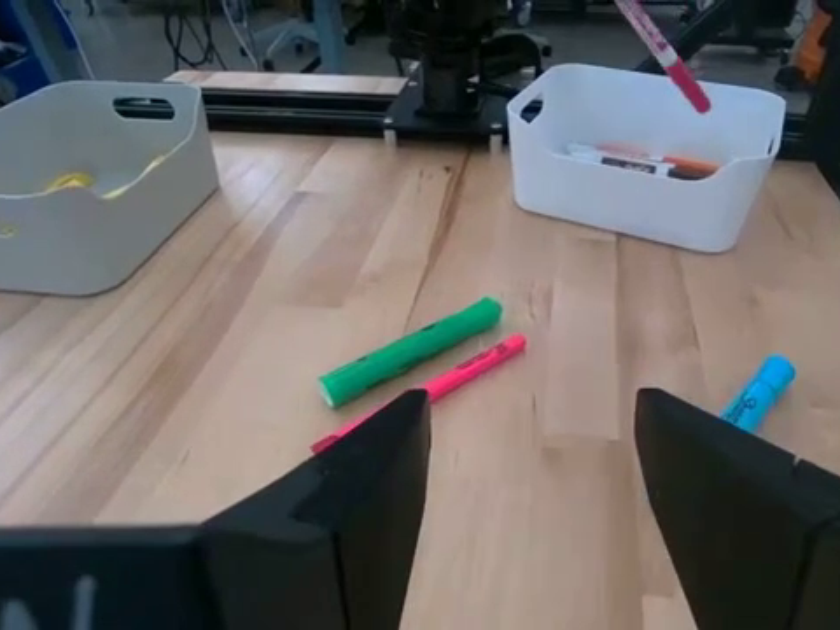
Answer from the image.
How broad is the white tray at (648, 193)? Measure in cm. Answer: The white tray at (648, 193) is roughly 18.4 centimeters across.
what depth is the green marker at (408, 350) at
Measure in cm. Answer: The green marker at (408, 350) sits 32.8 centimeters from the camera.
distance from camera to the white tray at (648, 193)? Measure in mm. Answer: From the lens, the white tray at (648, 193) is about 416 millimeters away.
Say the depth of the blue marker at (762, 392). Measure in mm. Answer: In camera coordinates, the blue marker at (762, 392) has a depth of 299 millimeters.
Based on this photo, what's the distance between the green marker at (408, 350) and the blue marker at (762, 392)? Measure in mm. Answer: Measured point to point, the green marker at (408, 350) and the blue marker at (762, 392) are 194 millimeters apart.
